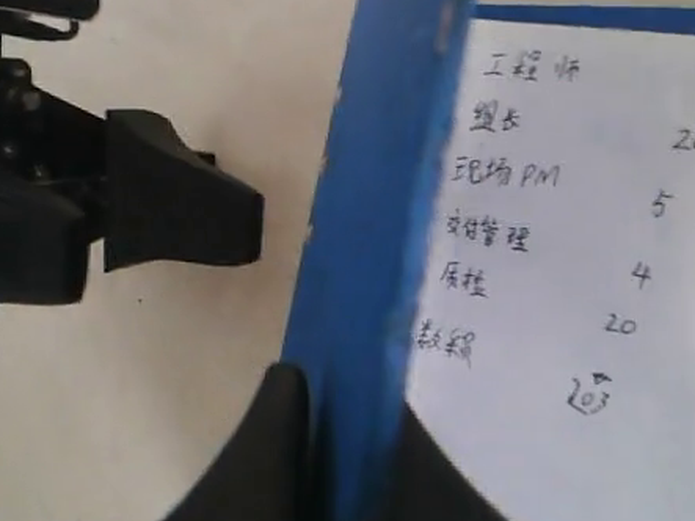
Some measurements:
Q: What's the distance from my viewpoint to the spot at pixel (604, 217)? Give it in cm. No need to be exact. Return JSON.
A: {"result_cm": 19}
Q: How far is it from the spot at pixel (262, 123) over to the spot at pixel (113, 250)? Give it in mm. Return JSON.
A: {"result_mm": 78}
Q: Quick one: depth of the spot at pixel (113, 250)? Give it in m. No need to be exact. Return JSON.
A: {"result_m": 0.25}
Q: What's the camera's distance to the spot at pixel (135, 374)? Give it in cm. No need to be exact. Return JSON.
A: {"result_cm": 32}
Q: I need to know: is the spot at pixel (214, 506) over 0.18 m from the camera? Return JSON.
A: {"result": false}
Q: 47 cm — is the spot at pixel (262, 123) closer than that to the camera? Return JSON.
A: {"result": true}
